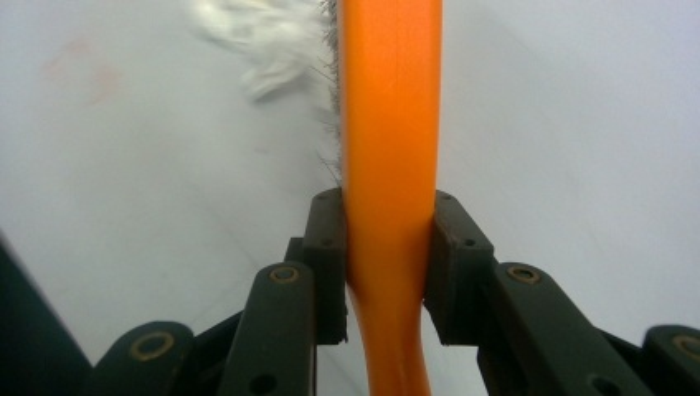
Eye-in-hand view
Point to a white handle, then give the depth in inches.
Not in view

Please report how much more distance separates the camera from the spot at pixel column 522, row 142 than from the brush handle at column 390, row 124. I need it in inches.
Roughly 4.8in

